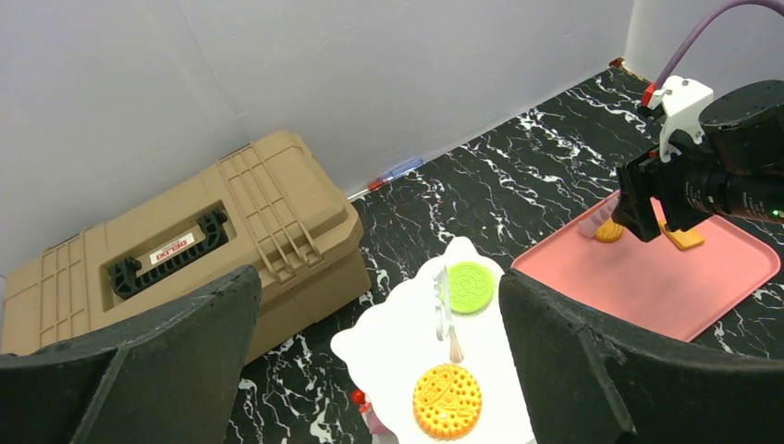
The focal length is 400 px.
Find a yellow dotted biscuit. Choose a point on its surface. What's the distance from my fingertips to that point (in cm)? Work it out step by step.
Where the fingertips would meet: pixel (378, 273), depth ≈ 14.9 cm
Yellow dotted biscuit: pixel (447, 395), depth ≈ 27.6 cm
Forward = object depth − fingertip depth = 27.6 − 14.9 = 12.7 cm
Right of the fingertips ≈ 4.6 cm
Down from the fingertips ≈ 9.9 cm
Distance = √(forward² + right² + down²) = √(12.7² + 4.6² + 9.9²) = 16.7 cm
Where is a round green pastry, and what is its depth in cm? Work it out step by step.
Location: (471, 279)
Edges: (469, 262), (474, 312)
Span in the image = √((474 − 469)² + (312 − 262)²) = 50 px
Actual span ≈ 4.2 cm
Depth = focal length × actual span ÷ span in the image = 400 × 4.2 ÷ 50 = 33.6 cm
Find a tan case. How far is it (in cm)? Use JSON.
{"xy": [292, 226], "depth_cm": 47.0}
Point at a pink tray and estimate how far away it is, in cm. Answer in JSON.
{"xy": [662, 287], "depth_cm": 55.0}
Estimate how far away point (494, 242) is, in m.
0.653
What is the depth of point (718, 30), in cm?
67.8
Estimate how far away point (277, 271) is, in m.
0.468
